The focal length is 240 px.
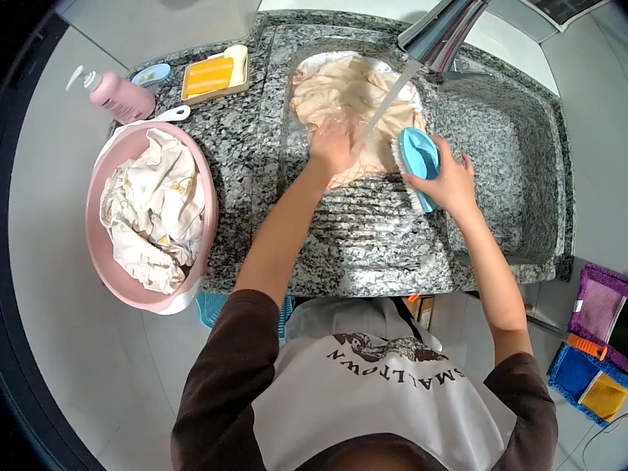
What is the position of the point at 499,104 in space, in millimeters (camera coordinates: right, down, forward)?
(531, -400, 472)

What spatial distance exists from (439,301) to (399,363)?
1096mm

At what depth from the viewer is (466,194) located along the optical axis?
284mm

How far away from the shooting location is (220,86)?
32.8 cm

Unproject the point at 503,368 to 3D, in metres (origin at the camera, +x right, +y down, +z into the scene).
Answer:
(0.218, 0.157, 0.184)

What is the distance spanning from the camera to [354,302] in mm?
474

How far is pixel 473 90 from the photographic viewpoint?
17.81 inches

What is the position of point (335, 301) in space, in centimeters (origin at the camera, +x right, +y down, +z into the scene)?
(4.3, 13.7, 48.5)

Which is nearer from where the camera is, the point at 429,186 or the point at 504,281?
the point at 504,281

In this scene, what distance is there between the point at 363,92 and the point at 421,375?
49.6cm

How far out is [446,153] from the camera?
0.294 m

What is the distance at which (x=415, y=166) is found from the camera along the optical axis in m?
0.341

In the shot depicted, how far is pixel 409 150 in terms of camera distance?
336 millimetres

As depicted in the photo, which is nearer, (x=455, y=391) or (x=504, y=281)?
(x=455, y=391)

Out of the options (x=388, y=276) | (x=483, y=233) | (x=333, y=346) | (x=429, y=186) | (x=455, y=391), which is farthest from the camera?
(x=388, y=276)

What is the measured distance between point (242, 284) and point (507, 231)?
734 mm

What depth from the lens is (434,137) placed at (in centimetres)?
30.7

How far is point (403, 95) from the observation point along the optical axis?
1.371ft

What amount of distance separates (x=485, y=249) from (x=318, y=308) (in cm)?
33.0

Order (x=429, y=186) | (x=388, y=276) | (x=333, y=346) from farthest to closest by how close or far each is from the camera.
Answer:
(x=388, y=276) > (x=429, y=186) > (x=333, y=346)

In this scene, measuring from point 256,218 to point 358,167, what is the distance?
209mm

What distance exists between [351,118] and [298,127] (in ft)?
0.346
